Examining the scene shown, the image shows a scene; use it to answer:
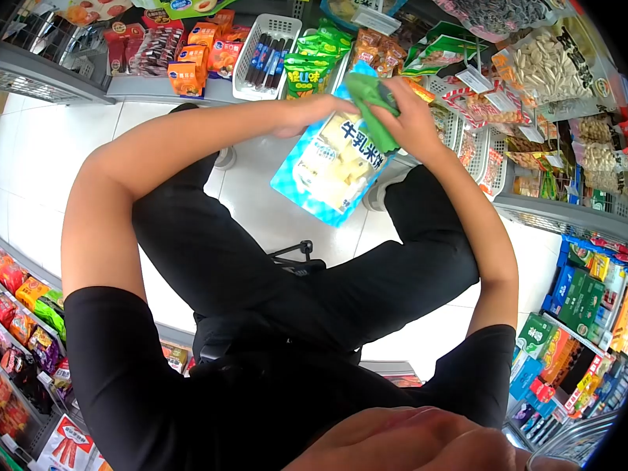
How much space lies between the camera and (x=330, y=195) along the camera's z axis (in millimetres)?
380

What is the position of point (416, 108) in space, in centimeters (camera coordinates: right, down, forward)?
(14.3, -17.2, 27.6)

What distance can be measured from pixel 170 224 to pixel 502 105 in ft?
1.87

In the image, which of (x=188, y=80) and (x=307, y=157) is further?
(x=188, y=80)

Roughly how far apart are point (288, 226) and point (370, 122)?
0.54 m

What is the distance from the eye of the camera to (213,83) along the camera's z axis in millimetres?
554

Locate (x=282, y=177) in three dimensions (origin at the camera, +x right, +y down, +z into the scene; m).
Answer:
(-0.047, -0.088, 0.358)

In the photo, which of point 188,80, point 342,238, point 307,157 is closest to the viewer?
point 307,157

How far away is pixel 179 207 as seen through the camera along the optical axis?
269mm

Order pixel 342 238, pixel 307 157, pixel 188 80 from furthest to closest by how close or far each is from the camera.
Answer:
pixel 342 238 > pixel 188 80 > pixel 307 157

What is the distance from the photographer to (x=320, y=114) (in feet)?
1.01

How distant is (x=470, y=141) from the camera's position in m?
0.66

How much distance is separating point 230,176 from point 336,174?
502 millimetres

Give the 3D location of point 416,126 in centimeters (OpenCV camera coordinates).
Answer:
(14.0, -14.5, 28.0)

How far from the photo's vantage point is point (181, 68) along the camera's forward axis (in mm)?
430

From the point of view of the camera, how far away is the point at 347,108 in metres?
0.32

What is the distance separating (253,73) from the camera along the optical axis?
56.5 cm

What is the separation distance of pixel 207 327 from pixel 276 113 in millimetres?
391

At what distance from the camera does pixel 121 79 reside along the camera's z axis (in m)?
0.47

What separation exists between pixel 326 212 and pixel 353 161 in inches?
3.70

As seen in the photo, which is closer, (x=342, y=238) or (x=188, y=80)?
(x=188, y=80)

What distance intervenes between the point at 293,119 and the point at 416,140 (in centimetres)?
17.0
